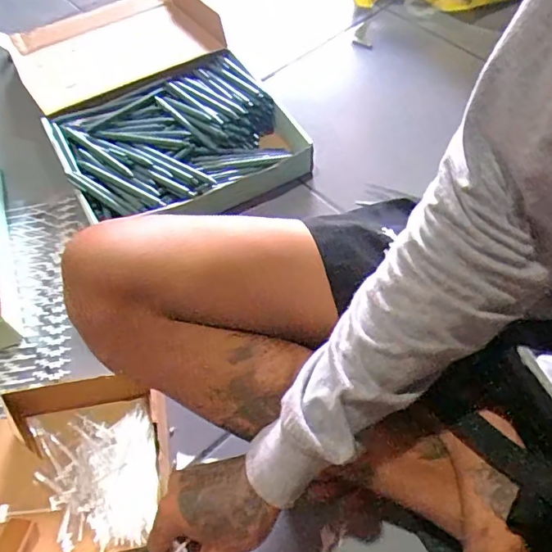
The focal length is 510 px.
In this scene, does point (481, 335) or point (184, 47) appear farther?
point (184, 47)

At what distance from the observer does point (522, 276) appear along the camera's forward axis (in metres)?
0.322

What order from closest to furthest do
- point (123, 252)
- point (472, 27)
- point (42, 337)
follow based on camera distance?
point (123, 252) < point (42, 337) < point (472, 27)

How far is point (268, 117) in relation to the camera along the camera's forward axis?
707 millimetres

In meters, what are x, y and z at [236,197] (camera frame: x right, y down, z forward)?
(-0.052, -0.102, 0.660)

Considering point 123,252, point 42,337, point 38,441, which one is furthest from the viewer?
point 42,337

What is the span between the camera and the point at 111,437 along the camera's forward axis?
1.704 feet

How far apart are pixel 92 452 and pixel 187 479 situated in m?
0.155

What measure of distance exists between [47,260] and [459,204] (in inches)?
20.26

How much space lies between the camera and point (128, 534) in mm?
473

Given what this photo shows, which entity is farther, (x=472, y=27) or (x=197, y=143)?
(x=472, y=27)

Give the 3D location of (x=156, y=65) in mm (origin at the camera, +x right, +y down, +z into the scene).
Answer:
(-257, -452, 1089)

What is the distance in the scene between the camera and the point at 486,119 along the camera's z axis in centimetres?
29.8

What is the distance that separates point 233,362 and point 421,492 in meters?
0.185

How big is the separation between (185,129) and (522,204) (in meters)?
0.509

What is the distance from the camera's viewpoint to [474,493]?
38.7cm

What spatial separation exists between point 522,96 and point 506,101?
10 mm

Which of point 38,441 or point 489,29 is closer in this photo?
point 38,441

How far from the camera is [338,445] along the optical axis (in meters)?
0.354

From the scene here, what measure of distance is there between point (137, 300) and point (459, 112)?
0.777 m

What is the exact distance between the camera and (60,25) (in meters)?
0.892

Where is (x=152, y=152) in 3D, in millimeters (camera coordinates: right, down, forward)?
(-165, -165, 678)

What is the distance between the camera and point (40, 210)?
2.215 ft
